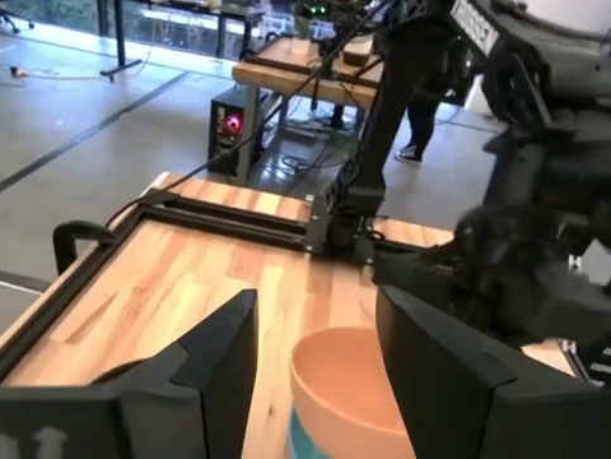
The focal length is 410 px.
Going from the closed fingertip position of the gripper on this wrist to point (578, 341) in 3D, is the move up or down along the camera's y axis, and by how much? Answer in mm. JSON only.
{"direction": "down", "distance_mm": 55}

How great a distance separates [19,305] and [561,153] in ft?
6.290

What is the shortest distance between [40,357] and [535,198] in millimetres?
539

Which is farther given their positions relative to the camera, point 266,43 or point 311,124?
point 311,124

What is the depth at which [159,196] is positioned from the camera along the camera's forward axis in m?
0.790

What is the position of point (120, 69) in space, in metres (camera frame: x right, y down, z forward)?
(-2.139, -1.841, 4.607)

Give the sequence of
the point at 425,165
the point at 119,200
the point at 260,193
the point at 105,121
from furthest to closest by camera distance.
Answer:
the point at 425,165 → the point at 105,121 → the point at 119,200 → the point at 260,193

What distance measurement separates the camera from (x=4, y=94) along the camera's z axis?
3.470 metres

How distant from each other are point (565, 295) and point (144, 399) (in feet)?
0.996

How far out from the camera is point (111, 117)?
3.443m

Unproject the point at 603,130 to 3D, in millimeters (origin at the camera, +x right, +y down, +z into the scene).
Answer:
(187, -62, 271)

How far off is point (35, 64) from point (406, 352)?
17.884ft

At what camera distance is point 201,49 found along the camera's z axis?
5005 mm

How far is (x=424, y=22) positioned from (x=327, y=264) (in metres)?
0.405

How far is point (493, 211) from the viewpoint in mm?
322

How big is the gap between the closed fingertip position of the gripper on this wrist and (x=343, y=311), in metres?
0.546

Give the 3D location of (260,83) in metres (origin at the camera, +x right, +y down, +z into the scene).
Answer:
(-0.225, -0.711, 2.006)

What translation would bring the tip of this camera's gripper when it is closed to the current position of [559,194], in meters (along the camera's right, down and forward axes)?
(0.164, -0.043, 0.171)

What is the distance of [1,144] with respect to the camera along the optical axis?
2.726 m

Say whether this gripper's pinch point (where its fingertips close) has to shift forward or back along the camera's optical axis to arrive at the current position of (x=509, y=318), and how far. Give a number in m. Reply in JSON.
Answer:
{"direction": "forward", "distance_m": 0.200}

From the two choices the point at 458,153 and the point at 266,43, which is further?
the point at 458,153

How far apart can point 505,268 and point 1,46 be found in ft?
19.969

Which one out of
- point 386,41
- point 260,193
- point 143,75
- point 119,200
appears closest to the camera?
point 386,41

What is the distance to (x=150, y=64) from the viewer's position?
4.951m

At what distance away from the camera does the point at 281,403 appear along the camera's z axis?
0.488 meters

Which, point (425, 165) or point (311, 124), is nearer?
point (311, 124)

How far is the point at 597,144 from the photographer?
0.264 metres
